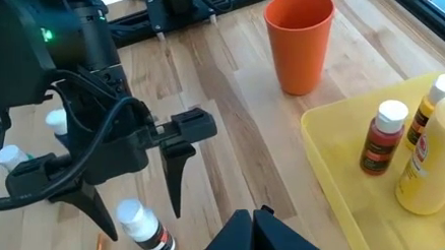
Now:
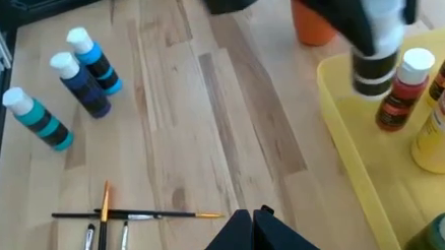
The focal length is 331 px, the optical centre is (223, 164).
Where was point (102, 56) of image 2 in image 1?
hidden
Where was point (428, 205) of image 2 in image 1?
[416, 247]
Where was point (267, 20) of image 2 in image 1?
[252, 73]
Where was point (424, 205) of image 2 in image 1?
[412, 247]
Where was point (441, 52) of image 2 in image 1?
[413, 103]
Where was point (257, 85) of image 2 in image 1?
[245, 134]
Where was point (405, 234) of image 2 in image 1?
out of view
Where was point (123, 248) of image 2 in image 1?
out of view
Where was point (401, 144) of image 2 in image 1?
[386, 188]
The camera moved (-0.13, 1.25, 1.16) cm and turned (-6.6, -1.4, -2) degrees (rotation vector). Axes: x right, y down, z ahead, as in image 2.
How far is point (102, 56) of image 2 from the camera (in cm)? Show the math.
Match in image 1: hidden, so can't triangulate
Estimated depth ≈ 44.3 cm
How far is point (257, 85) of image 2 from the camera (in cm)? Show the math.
Match in image 1: (245, 134)
Lens distortion: small
Corrected for the turn = (245, 134) rotated by (6.6, 1.4, 2) degrees = (255, 96)
Shift in y = 96 - 85 = 11 px
Pixels from centre = 96 - 164 = -68 px
Depth = (focal length * move down - pixels from centre * move ahead) / shift = (331 * 1.25 - (-68) * 1.16) / 11 = (413.75 - (-78.88)) / 11 = 492.63 / 11 = 44.8 cm
